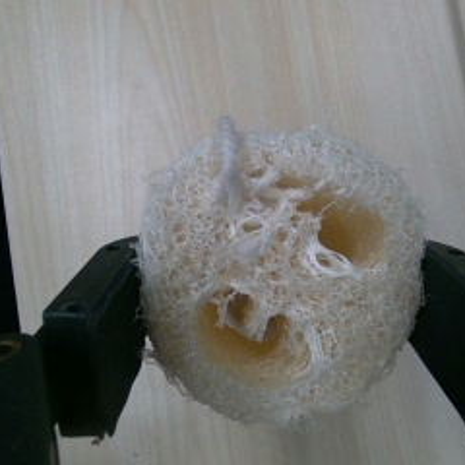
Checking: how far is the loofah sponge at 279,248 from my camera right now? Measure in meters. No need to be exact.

0.07m

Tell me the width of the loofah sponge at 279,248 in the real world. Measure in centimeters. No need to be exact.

5cm

